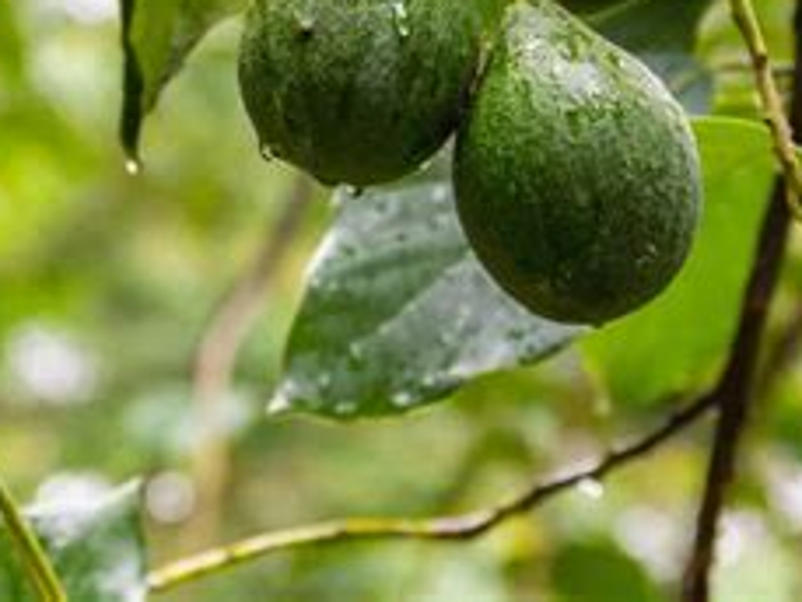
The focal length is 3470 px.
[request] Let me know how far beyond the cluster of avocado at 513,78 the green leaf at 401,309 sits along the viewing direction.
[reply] Roughly 28.7 cm.
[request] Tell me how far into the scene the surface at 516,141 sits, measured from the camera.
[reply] The depth is 95.3 cm.
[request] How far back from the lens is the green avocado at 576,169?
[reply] 95.3 cm or so.
